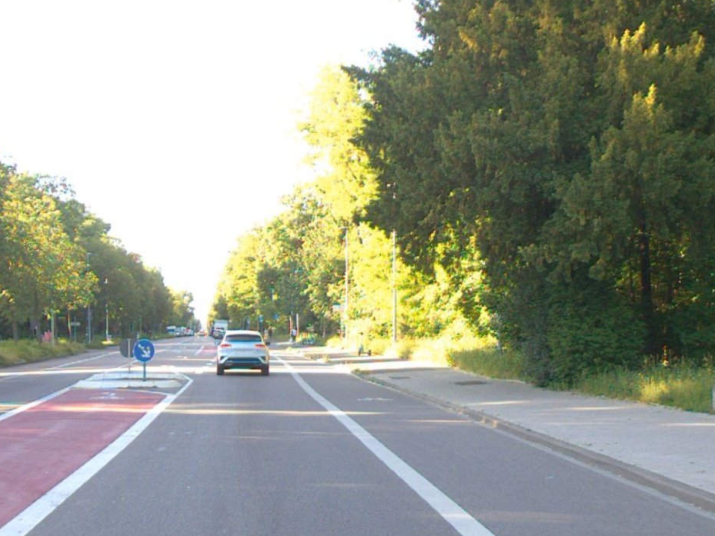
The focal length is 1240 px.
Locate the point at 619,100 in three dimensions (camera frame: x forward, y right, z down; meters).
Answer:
(24.84, 5.15, -3.14)

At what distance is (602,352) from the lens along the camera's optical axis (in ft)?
88.7

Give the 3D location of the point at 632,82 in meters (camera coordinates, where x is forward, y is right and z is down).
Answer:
(24.27, 5.28, -3.39)

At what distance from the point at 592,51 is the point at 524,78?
1.96 metres

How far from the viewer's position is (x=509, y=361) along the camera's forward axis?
3456 centimetres

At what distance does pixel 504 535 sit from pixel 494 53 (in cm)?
1864

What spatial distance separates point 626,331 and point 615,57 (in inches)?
244

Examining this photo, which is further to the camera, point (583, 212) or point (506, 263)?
point (506, 263)

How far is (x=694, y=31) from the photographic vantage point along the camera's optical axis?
2780 cm

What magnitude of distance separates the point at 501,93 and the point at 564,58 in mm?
2773

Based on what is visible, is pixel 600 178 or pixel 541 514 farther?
pixel 600 178

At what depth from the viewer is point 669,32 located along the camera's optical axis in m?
27.9

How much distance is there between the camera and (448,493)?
1156 cm

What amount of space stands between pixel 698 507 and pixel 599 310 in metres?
17.5

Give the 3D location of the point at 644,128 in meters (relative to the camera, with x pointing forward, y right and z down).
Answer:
(23.54, 5.36, -2.47)

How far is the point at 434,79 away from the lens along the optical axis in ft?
85.8

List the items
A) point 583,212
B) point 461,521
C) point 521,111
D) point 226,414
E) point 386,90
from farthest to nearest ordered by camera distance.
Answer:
point 386,90 → point 521,111 → point 583,212 → point 226,414 → point 461,521

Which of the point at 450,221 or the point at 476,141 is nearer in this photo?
the point at 476,141

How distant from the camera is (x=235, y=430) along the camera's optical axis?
18763 mm

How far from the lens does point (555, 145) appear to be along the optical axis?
25259 mm

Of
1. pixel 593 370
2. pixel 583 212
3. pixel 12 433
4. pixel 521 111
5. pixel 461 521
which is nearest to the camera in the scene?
pixel 461 521

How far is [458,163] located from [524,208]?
325cm

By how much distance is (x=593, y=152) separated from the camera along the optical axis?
24.1m
